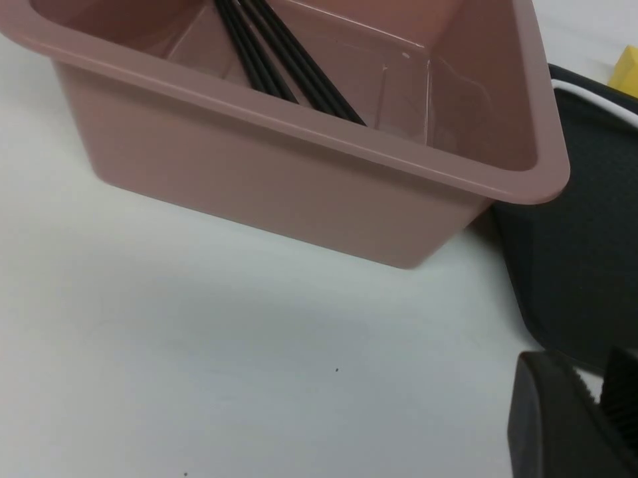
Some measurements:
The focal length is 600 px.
Of the spot at pixel (155,18) and the spot at pixel (105,313), which sits deeper in the scene? spot at pixel (155,18)
Between the spot at pixel (167,98) and the spot at pixel (355,401), how far is it? I need it in centimeters. Digits only. 14.1
I'd like the distance from the camera to the spot at pixel (355,401). I need it in centimeters. Digits only. 24.6
What is the distance between the spot at pixel (450,131) and the spot at pixel (105,313), measured point to point? I need it in centimeters. Digits only. 22.5
Depth reading at the spot at pixel (167,98)? I need it in centimeters. Digits only. 23.3
Report the point-to-point distance between the spot at pixel (577,146) and the spot at pixel (155,18). I need it in centimeters. Digits only. 28.7
Please verify whether the lens is less than 20 cm from the spot at pixel (577,146). no
how far away is the spot at pixel (532,424) from the camera in this shot
I need it in centimeters. Digits only. 9.7
